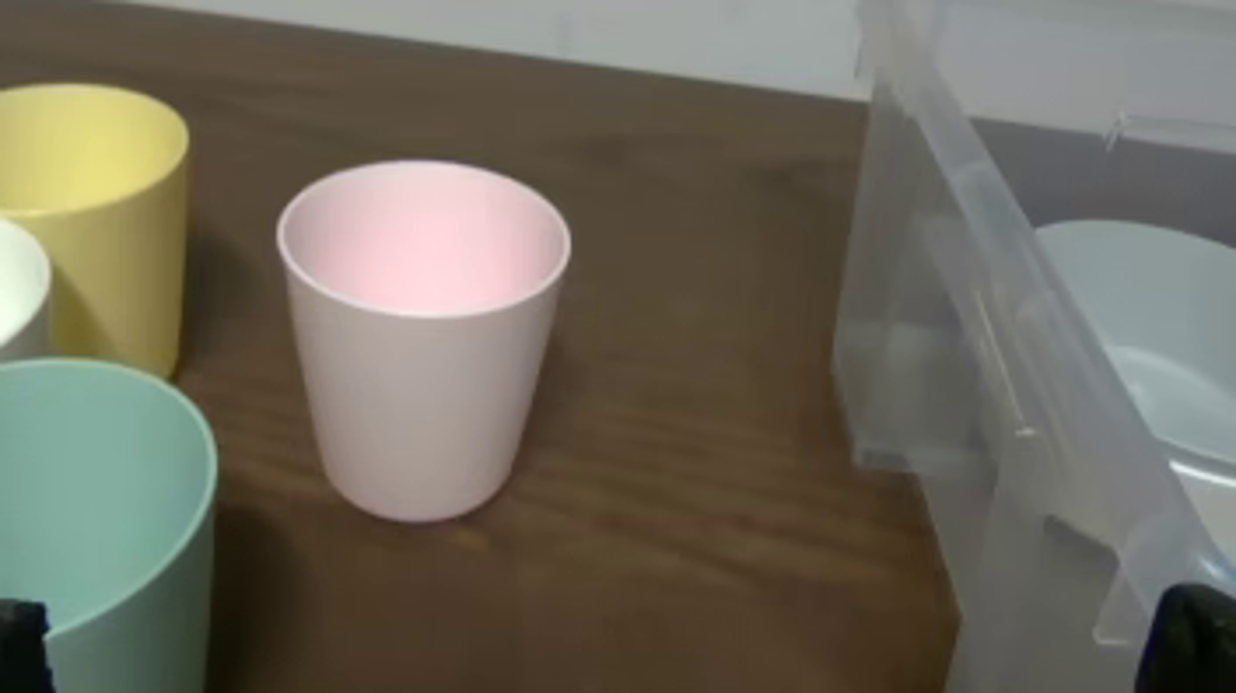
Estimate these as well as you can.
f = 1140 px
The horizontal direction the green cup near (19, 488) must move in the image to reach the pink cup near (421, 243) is right.
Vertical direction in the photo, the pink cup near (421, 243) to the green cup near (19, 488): down.
